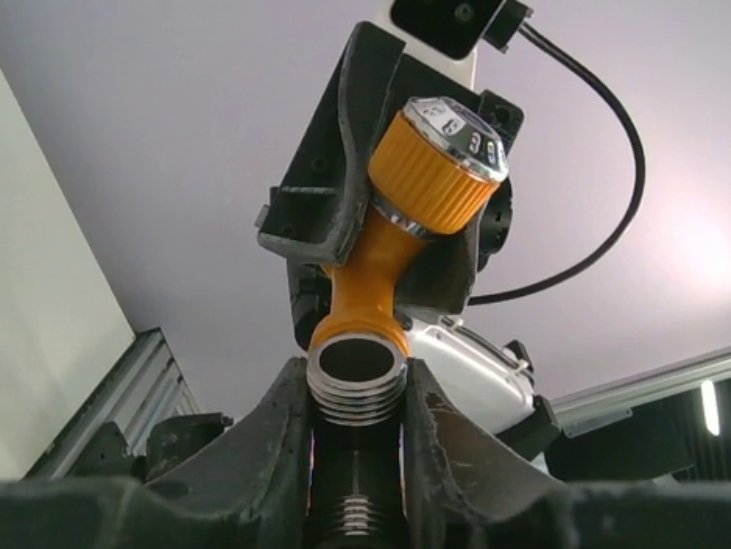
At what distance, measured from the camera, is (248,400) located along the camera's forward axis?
0.864 m

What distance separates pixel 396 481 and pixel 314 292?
0.259m

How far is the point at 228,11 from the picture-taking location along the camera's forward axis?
0.708 metres

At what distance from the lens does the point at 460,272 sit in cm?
18.3

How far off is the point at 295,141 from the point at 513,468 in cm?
70.6

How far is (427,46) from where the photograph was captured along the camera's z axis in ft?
0.918

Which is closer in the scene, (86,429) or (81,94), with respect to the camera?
(86,429)

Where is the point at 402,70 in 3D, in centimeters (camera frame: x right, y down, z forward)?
(1.6, -8.5, 25.8)

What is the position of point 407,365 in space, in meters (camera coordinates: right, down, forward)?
(0.009, 0.020, 0.135)

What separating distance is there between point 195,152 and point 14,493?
0.762 metres

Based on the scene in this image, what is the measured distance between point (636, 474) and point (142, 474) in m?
0.744

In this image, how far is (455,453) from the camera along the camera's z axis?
8.7cm

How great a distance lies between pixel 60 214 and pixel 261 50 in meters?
0.298

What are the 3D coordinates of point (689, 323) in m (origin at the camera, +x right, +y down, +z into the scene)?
(0.451, 0.068, 0.835)

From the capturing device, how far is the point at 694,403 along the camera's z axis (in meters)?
3.776

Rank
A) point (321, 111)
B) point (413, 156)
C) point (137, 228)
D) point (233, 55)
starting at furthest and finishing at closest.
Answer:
1. point (137, 228)
2. point (233, 55)
3. point (321, 111)
4. point (413, 156)

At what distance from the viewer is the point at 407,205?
178 mm

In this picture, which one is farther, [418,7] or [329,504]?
[418,7]

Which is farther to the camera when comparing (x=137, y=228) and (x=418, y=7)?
(x=137, y=228)

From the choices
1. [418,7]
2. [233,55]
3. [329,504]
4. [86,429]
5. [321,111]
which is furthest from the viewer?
[233,55]

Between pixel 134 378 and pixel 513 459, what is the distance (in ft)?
2.302

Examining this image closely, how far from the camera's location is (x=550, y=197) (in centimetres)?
78.3

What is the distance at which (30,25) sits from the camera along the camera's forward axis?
0.700 metres
